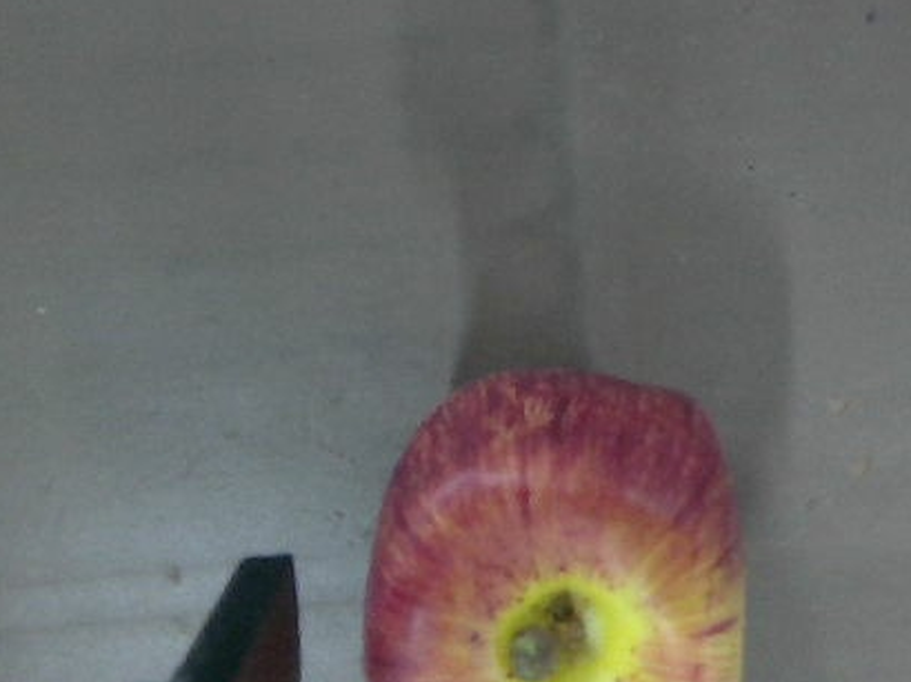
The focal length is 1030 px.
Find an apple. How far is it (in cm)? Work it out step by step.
Location: (556, 583)
Edges: (374, 553), (741, 553)
Apparent size = 741 - 374 = 367 px
Physical size: about 5.5 cm
Distance = focal length * physical size / apparent size = 1030 * 5.5 / 367 = 15.4 cm
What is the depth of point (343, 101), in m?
0.20
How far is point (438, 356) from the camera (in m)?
0.21
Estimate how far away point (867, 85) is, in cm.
20.1
